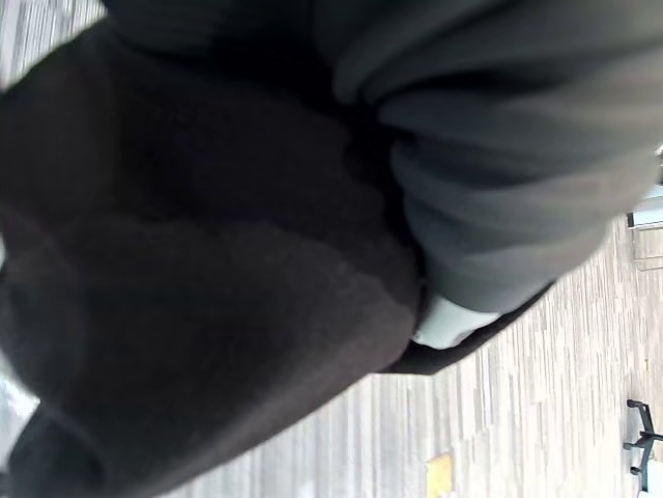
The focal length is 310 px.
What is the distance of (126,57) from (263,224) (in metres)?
0.044

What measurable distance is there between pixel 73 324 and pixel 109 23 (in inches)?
2.49

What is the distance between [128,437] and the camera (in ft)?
0.217

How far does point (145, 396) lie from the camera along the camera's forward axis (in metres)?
0.067

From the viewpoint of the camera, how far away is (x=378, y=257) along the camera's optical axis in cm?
7.4

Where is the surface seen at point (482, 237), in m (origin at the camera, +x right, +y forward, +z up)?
(0.029, 0.064, 0.004)

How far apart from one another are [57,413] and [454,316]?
0.097m

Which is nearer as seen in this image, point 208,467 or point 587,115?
point 587,115

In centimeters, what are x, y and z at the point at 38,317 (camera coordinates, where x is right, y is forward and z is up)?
(-6.8, 7.0, -1.3)

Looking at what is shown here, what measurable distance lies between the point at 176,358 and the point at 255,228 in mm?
32

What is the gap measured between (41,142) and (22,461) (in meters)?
0.072

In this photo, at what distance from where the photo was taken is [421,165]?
6.1 centimetres

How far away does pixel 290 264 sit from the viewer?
68mm

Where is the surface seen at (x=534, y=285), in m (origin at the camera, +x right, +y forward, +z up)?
(0.046, 0.074, -0.006)

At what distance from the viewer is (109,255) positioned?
0.223 ft

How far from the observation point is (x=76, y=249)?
0.070 meters

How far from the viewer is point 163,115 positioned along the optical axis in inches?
2.66

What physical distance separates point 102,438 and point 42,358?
23 mm

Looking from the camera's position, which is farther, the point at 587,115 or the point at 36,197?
the point at 36,197

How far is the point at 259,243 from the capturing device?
0.067 meters

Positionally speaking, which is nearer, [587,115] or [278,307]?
[587,115]
